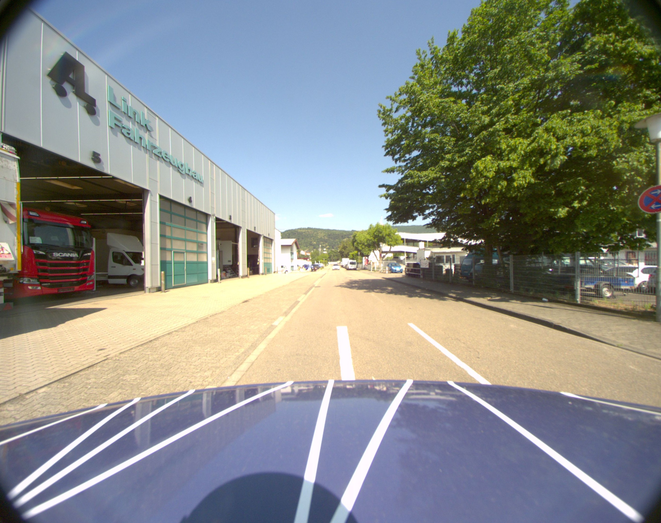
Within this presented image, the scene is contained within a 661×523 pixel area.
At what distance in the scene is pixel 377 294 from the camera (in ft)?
34.8

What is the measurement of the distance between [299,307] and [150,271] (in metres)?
7.35

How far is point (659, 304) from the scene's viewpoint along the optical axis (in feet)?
19.0

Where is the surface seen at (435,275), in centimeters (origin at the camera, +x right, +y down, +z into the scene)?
(806, 90, 1802)

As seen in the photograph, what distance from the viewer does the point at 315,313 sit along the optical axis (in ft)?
26.3

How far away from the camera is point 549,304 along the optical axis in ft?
22.9

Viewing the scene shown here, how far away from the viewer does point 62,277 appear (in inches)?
343

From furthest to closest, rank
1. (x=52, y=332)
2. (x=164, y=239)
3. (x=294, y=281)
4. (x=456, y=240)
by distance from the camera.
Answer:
(x=294, y=281), (x=456, y=240), (x=164, y=239), (x=52, y=332)

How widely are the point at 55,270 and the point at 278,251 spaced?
26.3 metres

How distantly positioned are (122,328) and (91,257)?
6.71 meters

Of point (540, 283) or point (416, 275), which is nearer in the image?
point (540, 283)

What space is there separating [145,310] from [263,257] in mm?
19917

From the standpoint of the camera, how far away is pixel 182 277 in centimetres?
1325

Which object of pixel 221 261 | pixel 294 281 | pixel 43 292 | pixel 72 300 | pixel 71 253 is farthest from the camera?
pixel 221 261

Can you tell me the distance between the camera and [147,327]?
5.86 m

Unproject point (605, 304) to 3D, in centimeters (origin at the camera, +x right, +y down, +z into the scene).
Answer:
(783, 114, 664)

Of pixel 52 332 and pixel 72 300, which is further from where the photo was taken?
pixel 72 300

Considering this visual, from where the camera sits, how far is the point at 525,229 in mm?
9213

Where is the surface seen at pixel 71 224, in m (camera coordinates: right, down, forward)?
(-10.23, -1.57, 9.10)

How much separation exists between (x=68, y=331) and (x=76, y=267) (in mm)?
5755

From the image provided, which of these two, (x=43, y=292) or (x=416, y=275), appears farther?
(x=416, y=275)

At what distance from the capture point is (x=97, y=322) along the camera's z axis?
6.14 metres

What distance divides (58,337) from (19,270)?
1547mm
